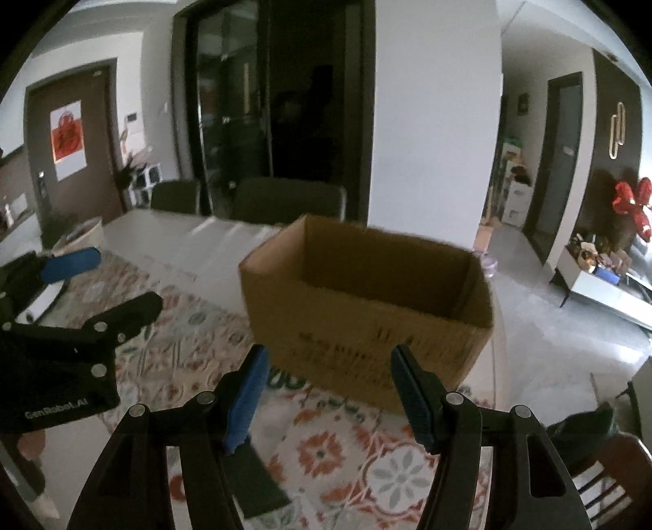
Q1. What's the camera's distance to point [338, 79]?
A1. Around 108.9 centimeters.

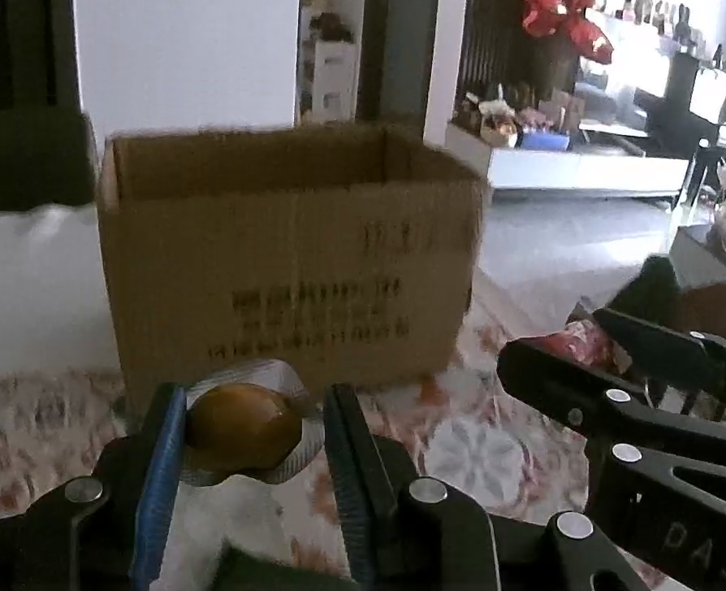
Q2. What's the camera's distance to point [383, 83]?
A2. Around 323.4 centimeters.

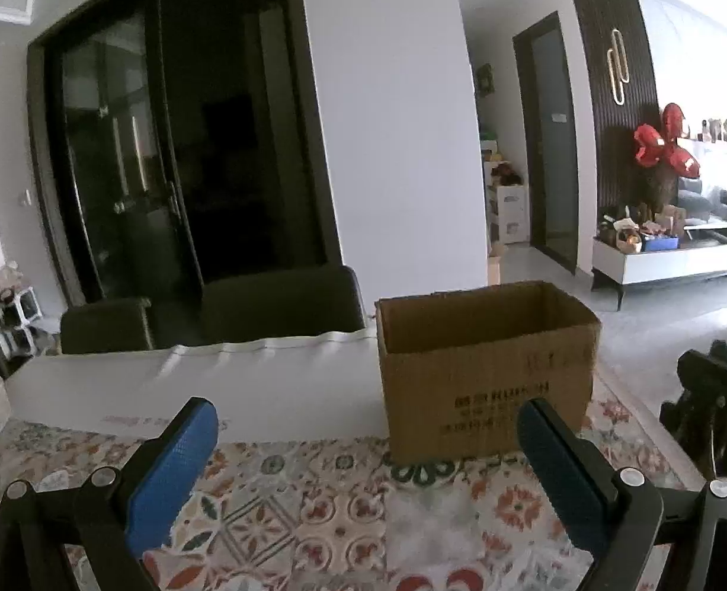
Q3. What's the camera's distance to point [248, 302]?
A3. Around 76.8 centimeters.

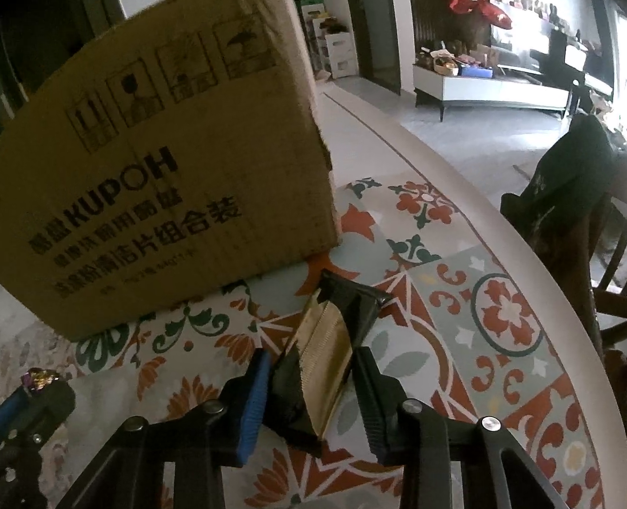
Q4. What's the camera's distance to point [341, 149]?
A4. Around 24.7 centimeters.

